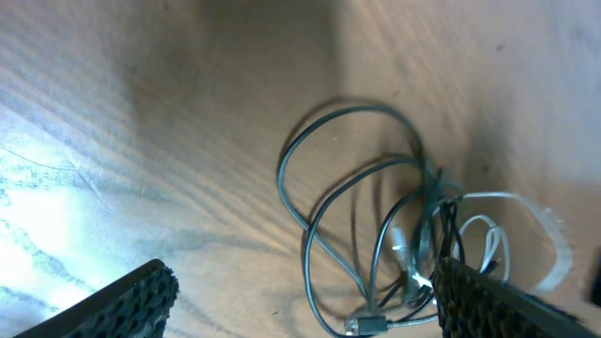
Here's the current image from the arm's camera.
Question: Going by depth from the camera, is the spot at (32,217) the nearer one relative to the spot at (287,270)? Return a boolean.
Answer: True

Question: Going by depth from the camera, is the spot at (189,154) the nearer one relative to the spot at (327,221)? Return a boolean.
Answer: True

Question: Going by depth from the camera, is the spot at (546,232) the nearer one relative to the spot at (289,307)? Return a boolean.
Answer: False

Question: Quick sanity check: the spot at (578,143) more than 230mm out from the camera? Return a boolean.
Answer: True

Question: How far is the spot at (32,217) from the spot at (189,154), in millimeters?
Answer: 86mm.

